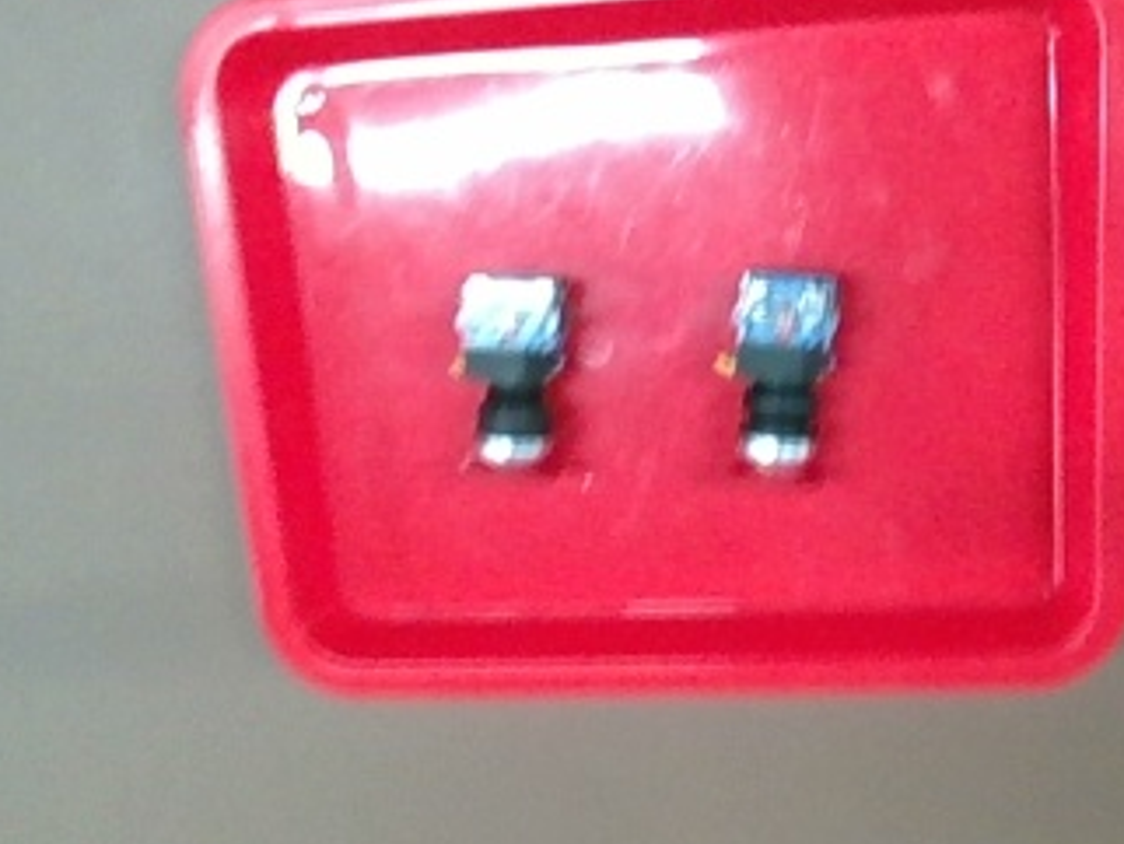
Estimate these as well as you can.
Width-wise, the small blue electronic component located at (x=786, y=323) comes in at 0.034 metres.
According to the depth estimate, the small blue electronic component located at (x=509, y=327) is 0.492 metres from the camera.
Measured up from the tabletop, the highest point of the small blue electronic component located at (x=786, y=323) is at 0.031 metres.
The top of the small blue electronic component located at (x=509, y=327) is 0.029 metres above the tabletop.
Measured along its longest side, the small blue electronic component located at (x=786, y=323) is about 0.071 metres.
